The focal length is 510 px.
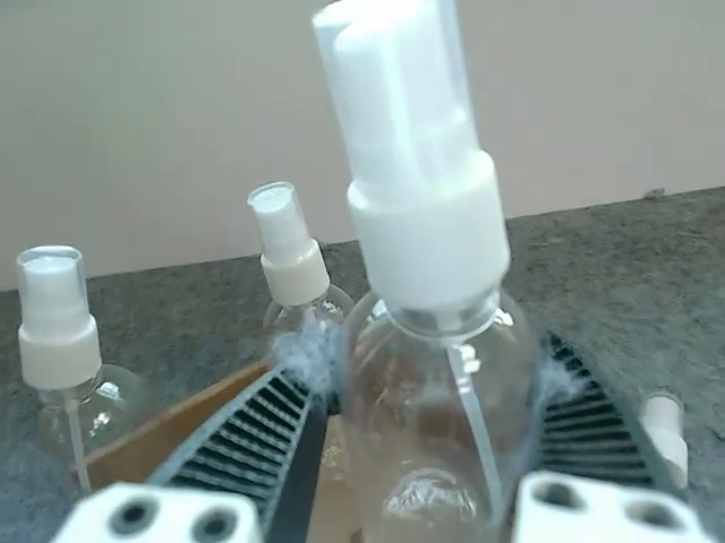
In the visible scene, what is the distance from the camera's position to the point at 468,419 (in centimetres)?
10.5

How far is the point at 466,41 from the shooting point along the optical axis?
1.107 feet

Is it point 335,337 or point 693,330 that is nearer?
point 335,337

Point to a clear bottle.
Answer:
[437, 419]

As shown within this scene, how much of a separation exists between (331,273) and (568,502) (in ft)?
1.02

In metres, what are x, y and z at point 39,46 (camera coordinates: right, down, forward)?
(-0.211, -0.146, 0.333)

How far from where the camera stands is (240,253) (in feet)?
1.37

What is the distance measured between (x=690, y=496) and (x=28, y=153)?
1.467 feet

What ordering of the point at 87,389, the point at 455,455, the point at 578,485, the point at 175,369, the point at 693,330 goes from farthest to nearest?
the point at 175,369 → the point at 693,330 → the point at 87,389 → the point at 455,455 → the point at 578,485

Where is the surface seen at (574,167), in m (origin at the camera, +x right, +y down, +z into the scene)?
(0.160, -0.077, 0.385)

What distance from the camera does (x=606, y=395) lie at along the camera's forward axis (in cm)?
9.5

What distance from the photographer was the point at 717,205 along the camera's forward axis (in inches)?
14.83

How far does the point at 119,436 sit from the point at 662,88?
0.39 meters

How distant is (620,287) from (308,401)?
27.5cm

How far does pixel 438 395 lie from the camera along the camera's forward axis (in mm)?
104

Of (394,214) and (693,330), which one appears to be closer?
(394,214)

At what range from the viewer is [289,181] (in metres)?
0.39

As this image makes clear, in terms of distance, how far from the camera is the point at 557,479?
0.07 m
